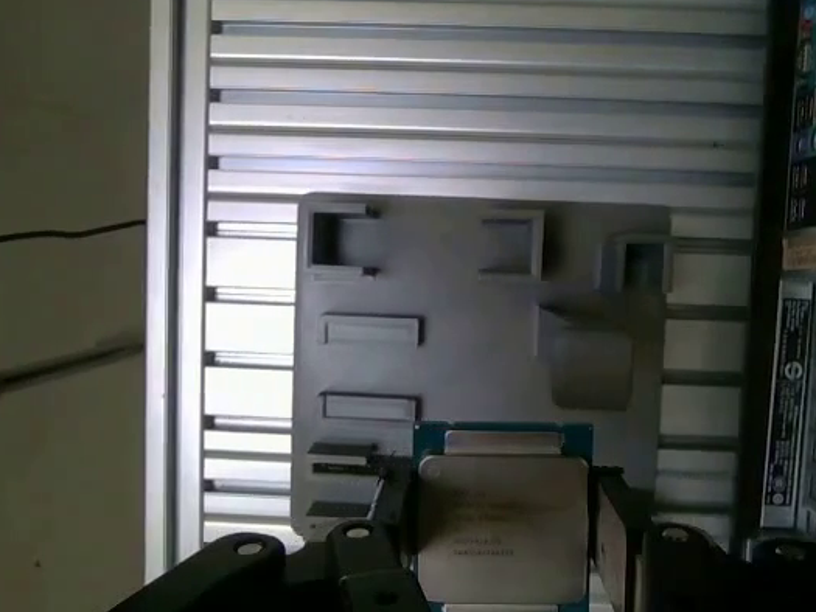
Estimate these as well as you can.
Q1. the chip at pixel <504, 535> how wide
A1. 4.3 centimeters

Q2. what is distance of the chip at pixel <504, 535> to the camera
A2. 15.4 centimeters

